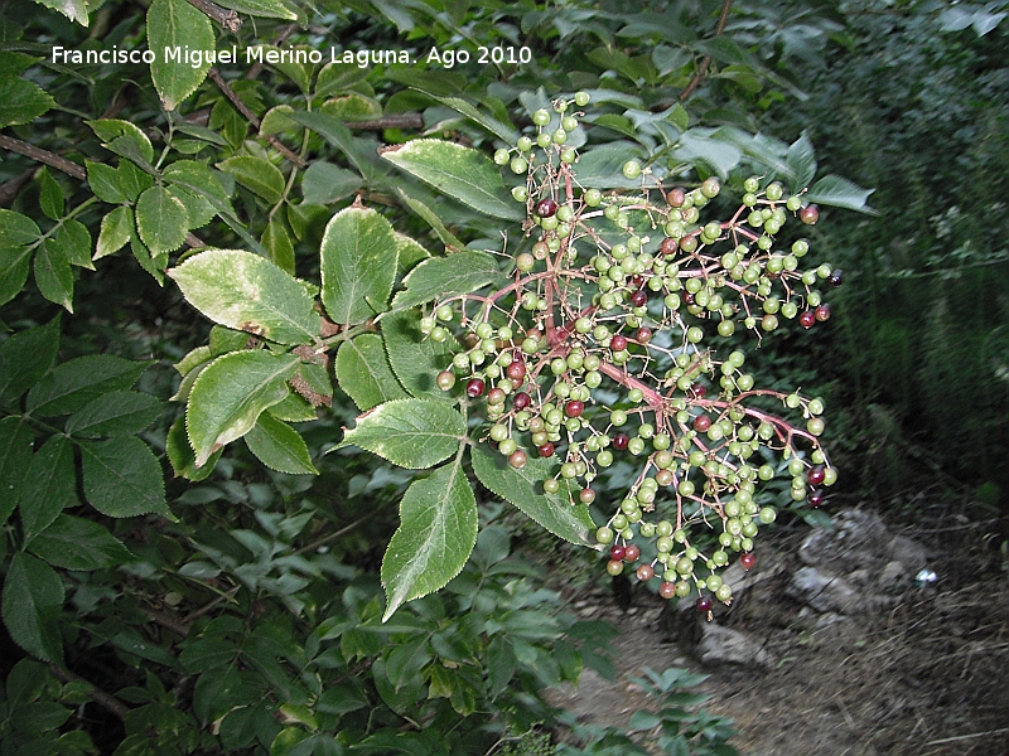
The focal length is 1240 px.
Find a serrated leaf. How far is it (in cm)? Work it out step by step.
Pixel: (430, 536)
Endpoints: (384, 621), (460, 455)
Span in pixels = √((460 - 384)² + (621 - 455)²) = 183 px
Physical span ≈ 6.1 cm
Distance = focal length · physical span / span in pixels = 1240 · 6.1 / 183 = 41.3 cm
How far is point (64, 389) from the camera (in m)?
0.566
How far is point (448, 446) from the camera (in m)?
0.426
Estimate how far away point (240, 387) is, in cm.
42.2
